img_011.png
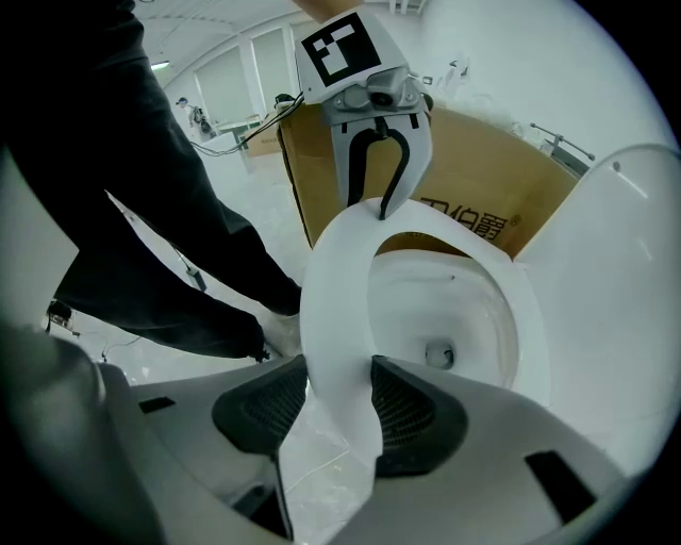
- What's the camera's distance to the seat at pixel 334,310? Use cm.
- Around 11.9 cm.
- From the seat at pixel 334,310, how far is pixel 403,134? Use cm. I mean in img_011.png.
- Around 16.9 cm.
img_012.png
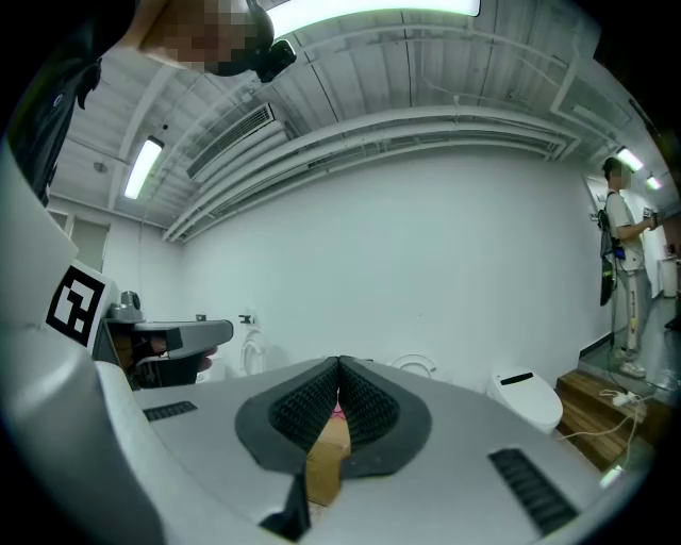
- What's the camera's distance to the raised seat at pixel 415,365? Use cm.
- Around 92.0 cm.
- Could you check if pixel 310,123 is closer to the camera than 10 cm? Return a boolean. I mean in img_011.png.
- False
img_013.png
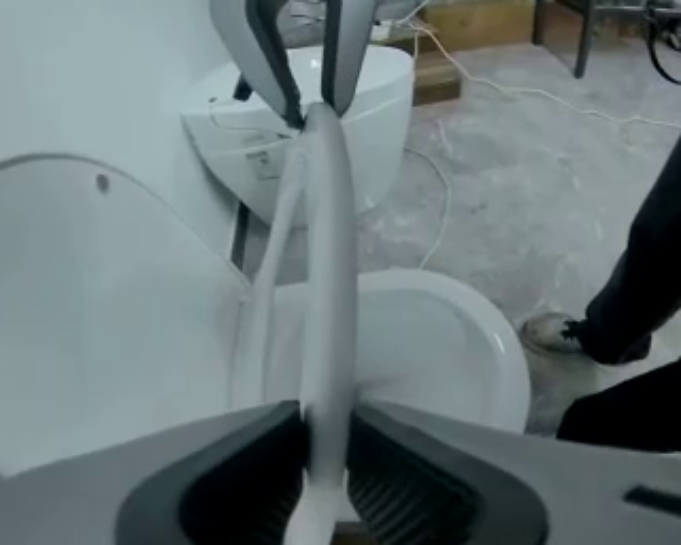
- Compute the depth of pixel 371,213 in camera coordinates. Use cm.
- Around 106.2 cm.
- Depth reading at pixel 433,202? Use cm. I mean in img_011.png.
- Around 31.0 cm.
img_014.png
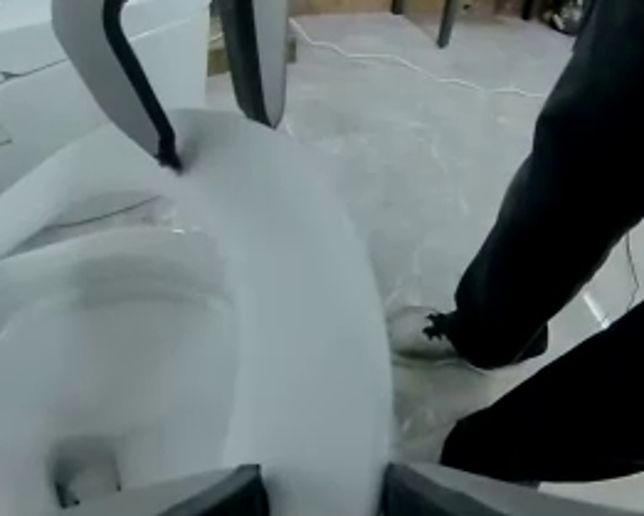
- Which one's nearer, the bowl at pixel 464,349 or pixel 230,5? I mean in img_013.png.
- Pixel 230,5.
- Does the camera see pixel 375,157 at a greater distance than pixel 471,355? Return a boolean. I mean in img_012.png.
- True
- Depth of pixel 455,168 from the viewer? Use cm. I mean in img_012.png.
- Around 123.5 cm.
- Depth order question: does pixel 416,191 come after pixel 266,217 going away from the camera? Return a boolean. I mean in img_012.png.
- False
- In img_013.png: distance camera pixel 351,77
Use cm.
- Around 16.9 cm.
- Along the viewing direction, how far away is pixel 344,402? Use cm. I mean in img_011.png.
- Around 9.7 cm.
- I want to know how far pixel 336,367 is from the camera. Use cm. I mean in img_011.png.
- Around 10.4 cm.
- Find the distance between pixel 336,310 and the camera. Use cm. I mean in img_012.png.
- Around 135.0 cm.
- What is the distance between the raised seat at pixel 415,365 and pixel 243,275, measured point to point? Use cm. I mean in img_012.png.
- Around 192.7 cm.
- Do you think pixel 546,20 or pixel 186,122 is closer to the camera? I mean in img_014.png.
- Pixel 186,122.
